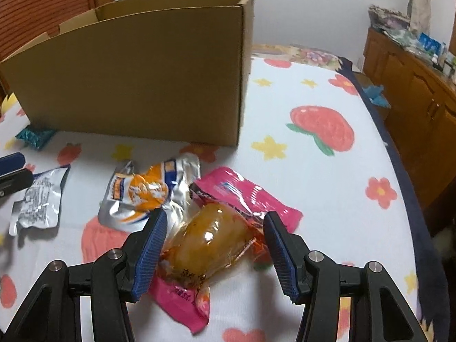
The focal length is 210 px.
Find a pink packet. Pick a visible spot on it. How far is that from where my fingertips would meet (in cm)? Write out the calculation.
Where the fingertips would meet: pixel (216, 216), depth ≈ 12.9 cm
Pink packet: pixel (248, 196), depth ≈ 14.0 cm
Forward = object depth - fingertip depth = 14.0 - 12.9 = 1.1 cm
Right of the fingertips ≈ 2.2 cm
Down from the fingertips ≈ -1.1 cm
Total distance = √(forward² + right² + down²) = √(1.1² + 2.2² + (-1.1)²) = 2.7 cm
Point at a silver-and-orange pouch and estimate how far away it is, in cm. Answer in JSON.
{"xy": [148, 192], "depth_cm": 14.7}
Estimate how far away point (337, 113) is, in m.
0.224
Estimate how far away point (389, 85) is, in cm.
115.4
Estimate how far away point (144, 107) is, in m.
0.172
